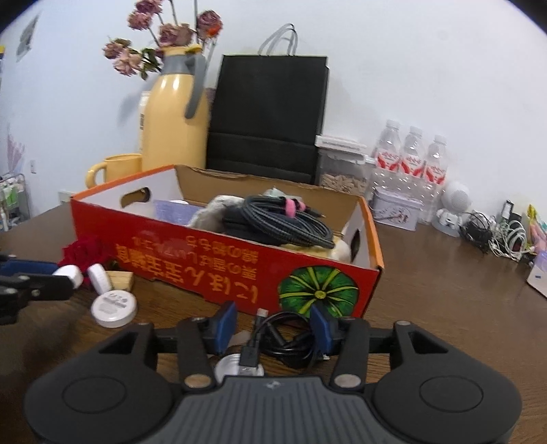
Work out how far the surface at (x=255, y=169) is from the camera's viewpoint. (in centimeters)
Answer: 54.9 centimeters
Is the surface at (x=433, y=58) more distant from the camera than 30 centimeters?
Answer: Yes
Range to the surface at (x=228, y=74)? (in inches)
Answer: 19.1 inches
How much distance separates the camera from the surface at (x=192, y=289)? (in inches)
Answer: 8.5 inches
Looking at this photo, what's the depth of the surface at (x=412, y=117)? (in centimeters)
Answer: 50.4 centimeters
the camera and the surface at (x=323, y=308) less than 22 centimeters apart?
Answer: Yes
